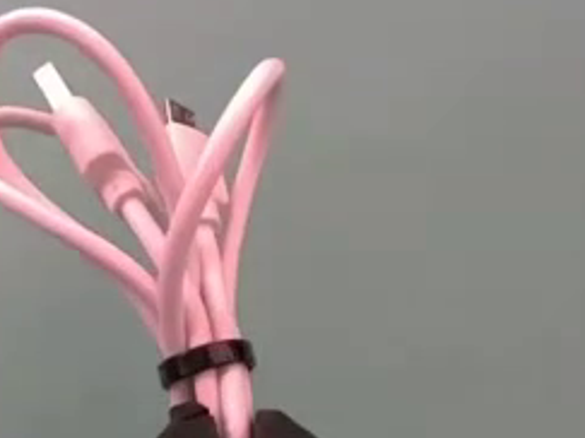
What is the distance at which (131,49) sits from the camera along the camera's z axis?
0.868ft

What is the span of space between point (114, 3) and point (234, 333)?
195mm

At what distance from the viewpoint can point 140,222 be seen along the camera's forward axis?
0.117 m

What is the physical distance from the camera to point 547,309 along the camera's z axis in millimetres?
238

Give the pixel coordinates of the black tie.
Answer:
[208,367]

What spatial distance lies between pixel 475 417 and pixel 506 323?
30 millimetres

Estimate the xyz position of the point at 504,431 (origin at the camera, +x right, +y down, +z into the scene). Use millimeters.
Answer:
(57, 59, 219)

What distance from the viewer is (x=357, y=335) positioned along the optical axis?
8.95 inches

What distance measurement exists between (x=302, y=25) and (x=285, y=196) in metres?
0.066

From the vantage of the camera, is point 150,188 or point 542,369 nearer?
point 150,188

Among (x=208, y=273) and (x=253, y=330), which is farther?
(x=253, y=330)

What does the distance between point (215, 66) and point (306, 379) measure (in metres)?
0.110

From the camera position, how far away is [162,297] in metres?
0.106

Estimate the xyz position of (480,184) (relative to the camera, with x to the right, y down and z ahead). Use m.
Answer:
(0.056, -0.010, 0.254)

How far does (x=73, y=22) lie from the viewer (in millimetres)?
127

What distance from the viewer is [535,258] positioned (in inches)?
9.63

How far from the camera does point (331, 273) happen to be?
23.5cm

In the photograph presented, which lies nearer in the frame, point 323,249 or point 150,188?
point 150,188
